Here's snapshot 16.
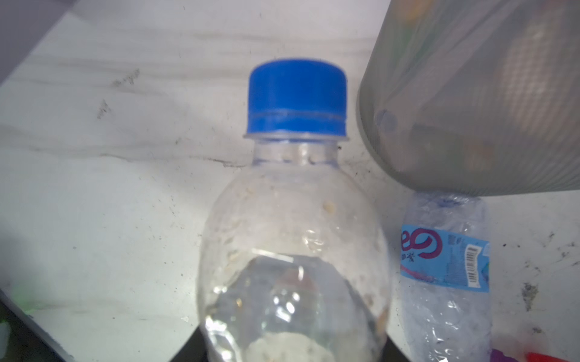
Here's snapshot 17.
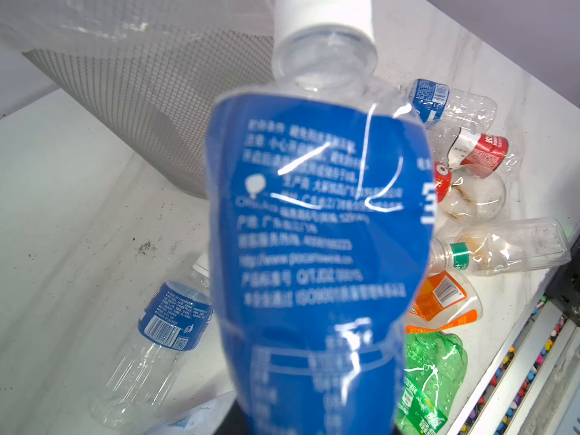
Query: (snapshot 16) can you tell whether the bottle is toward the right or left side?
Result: Right.
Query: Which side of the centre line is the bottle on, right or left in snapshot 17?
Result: Left.
